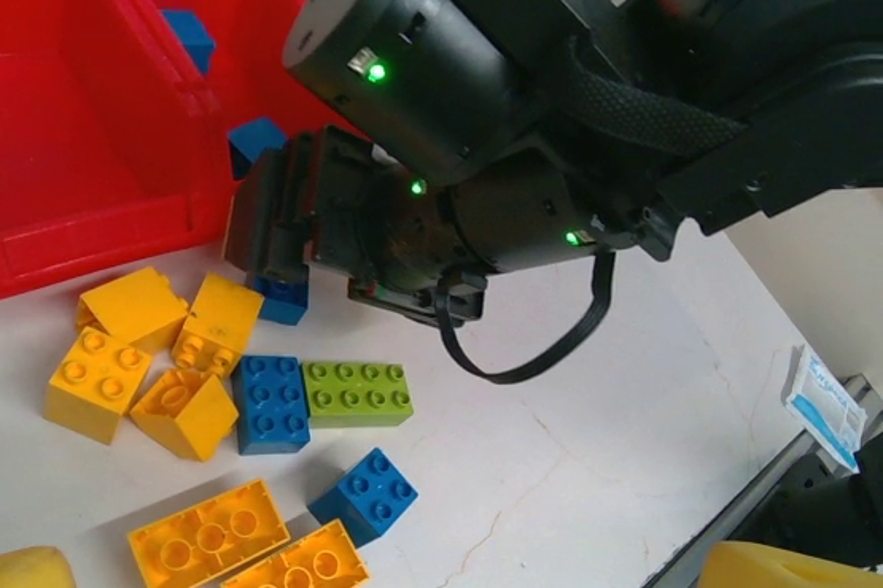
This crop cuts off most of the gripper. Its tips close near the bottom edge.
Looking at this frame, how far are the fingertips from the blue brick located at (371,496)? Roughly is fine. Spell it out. Two hundred four millimetres.
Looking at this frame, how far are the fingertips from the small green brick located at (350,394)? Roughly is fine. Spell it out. Two hundred forty-four millimetres.
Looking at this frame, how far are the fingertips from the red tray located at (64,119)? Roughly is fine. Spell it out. Three hundred sixty-four millimetres.
